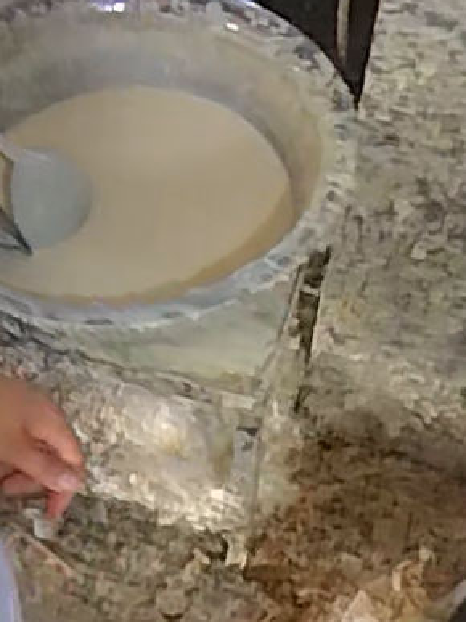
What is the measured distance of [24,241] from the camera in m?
0.904

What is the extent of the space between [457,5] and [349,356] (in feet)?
1.666

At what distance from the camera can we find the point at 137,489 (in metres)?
1.129

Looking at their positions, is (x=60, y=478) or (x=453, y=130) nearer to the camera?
(x=60, y=478)

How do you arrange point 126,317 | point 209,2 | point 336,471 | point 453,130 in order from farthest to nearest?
1. point 336,471
2. point 209,2
3. point 453,130
4. point 126,317

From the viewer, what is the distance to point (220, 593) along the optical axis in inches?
48.40

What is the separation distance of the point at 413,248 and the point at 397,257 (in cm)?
2.4

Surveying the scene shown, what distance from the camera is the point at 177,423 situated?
118.1cm

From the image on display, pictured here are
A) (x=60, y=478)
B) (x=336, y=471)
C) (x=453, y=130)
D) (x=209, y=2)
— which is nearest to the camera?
(x=60, y=478)

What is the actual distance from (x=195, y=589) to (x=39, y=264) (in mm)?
549

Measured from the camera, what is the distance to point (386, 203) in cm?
95.2

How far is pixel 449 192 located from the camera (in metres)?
0.911

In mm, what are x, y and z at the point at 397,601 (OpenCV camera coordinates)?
(181, 322, 1043)

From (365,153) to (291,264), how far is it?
18.0 cm

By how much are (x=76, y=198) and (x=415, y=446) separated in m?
0.603

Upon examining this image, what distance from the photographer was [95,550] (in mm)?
1322

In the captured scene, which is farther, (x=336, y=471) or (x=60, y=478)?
(x=336, y=471)

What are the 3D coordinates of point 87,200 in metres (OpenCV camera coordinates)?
(-0.137, -0.103, 0.892)

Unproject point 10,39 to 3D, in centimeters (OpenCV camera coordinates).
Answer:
(-22.0, -26.7, 94.3)

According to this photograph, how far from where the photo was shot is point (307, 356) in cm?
123.6

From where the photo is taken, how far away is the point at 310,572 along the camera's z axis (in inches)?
48.95

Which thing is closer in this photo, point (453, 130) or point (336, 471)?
point (453, 130)

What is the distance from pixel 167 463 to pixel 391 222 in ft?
1.304
